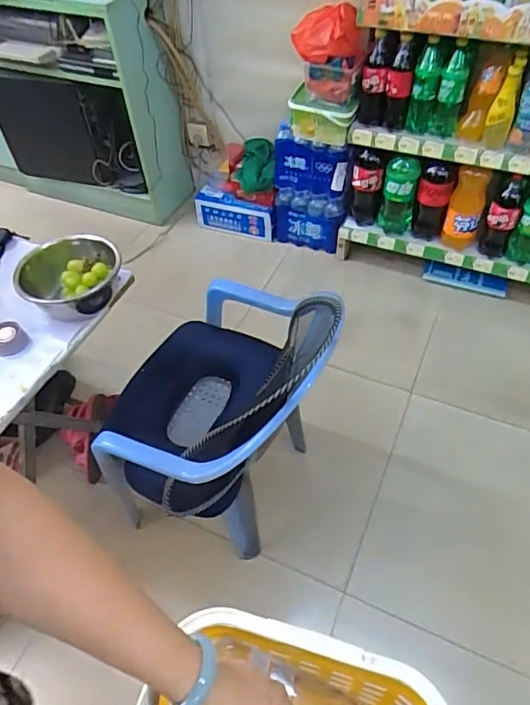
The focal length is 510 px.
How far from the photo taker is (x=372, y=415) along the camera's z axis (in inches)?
59.09

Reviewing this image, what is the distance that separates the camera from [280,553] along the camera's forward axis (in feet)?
4.161

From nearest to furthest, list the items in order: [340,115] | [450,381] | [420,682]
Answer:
[420,682] < [340,115] < [450,381]

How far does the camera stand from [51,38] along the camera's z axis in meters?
1.651

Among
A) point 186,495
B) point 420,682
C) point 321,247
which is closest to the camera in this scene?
point 420,682

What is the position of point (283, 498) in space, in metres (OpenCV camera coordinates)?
(0.050, 0.381, 1.346)

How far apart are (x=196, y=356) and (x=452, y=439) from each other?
744 mm

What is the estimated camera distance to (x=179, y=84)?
175.2cm

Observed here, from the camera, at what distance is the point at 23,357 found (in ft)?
3.100

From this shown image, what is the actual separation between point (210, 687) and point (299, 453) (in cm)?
101.1

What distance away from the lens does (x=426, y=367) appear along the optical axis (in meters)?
1.690

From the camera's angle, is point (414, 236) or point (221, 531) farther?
point (414, 236)

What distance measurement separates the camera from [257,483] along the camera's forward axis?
4.515 ft

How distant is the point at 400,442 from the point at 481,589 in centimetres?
40.3

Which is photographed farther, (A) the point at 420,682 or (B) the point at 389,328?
(B) the point at 389,328

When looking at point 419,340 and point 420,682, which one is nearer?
point 420,682

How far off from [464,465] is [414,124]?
38.12 inches

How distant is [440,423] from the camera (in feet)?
4.767

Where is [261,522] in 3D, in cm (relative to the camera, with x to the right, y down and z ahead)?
(-0.7, 42.9, 131.0)

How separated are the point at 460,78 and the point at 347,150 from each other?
37.3 cm

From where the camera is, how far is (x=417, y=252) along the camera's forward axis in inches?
68.32

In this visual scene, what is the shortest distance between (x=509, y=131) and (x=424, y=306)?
0.636 metres

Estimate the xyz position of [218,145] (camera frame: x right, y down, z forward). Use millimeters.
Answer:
(-173, -783, 1911)
